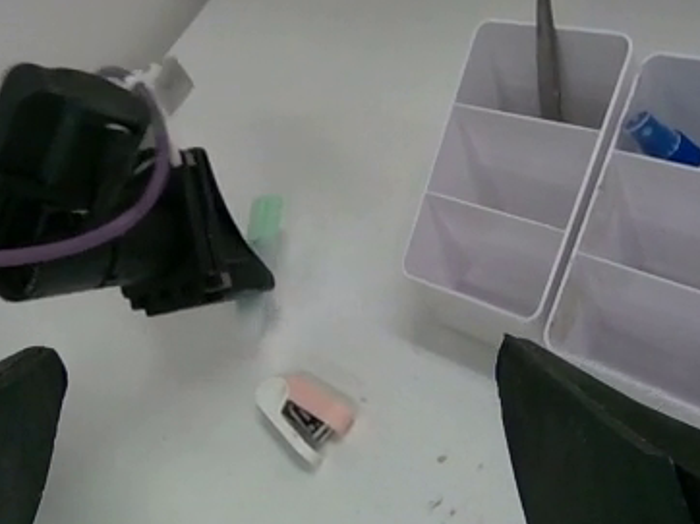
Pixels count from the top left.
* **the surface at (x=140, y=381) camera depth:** 0.606 m
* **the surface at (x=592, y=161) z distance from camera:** 0.398 m
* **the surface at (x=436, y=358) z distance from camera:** 0.505 m
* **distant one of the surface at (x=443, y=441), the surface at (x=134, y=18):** The surface at (x=134, y=18)
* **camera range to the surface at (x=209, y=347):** 0.594 m
